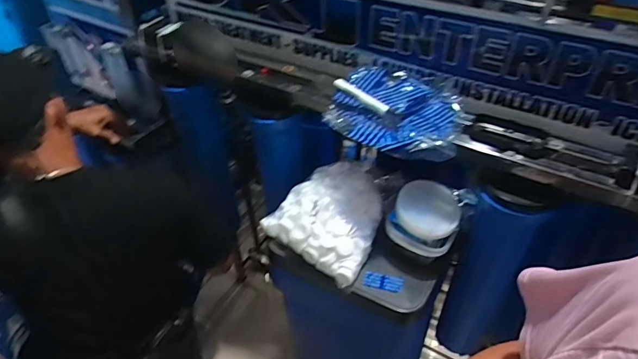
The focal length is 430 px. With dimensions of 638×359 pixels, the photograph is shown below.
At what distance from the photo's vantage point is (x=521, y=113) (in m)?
0.707

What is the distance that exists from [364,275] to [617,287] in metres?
0.550

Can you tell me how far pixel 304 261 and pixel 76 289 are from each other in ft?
1.536

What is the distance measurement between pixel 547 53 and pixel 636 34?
0.353ft

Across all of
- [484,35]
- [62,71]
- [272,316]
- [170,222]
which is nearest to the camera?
[484,35]

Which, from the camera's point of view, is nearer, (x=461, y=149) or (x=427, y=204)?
(x=461, y=149)

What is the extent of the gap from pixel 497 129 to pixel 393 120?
16.9cm

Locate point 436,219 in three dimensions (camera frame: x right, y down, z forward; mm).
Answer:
(208, 71, 767)

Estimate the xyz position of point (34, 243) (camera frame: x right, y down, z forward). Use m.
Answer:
(-0.540, 0.121, 0.823)

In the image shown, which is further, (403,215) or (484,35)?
(403,215)

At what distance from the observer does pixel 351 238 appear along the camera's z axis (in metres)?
0.776

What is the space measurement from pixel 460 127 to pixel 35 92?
0.805 metres

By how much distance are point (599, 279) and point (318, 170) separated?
62.9cm

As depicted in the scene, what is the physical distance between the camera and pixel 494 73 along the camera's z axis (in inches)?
27.98

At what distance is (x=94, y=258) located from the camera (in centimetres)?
86.4

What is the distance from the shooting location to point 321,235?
0.771m

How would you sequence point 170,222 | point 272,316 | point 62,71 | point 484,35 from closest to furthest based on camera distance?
1. point 484,35
2. point 170,222
3. point 62,71
4. point 272,316

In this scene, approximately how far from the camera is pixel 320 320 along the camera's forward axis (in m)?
0.932

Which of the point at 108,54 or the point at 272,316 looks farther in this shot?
the point at 272,316

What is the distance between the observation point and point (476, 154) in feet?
2.201

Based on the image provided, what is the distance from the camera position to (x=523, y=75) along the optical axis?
2.256 ft

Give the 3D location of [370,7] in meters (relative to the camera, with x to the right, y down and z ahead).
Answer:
(0.089, -0.296, 0.746)

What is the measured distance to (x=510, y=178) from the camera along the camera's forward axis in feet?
2.173
